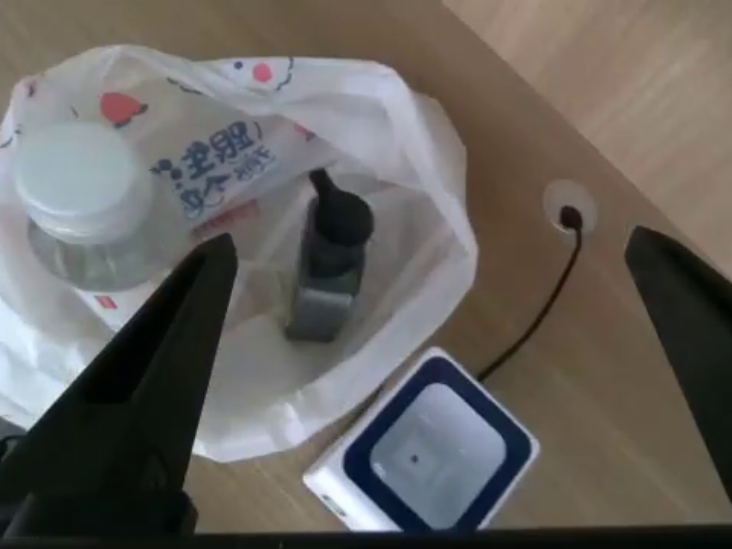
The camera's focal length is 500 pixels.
> Quick one: depth of point (x=555, y=203) in centimetres?
About 44.7 cm.
> Point (x=252, y=382) and point (x=624, y=199): which of them is farther from the lens?
The farther one is point (x=624, y=199).
> I'd like the distance from the camera to point (x=29, y=403). In centimetres, please.
Estimated at 26.7 cm.
